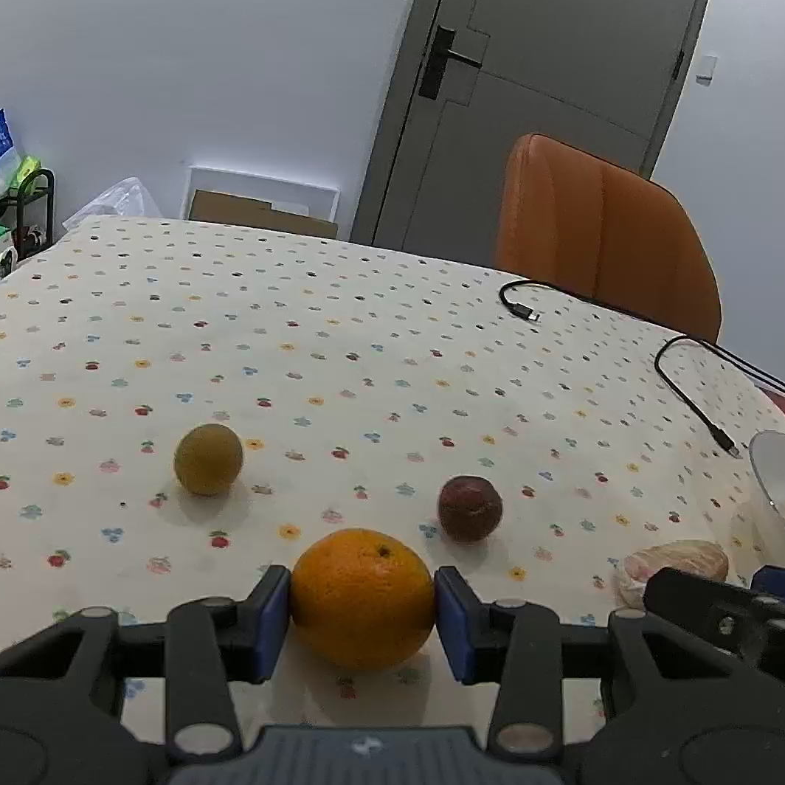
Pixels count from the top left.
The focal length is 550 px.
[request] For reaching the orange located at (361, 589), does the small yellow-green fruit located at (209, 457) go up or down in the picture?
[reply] Down.
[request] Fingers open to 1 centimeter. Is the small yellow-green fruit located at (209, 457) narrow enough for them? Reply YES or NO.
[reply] NO.
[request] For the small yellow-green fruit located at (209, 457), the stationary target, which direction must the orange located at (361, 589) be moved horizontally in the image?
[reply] Left.
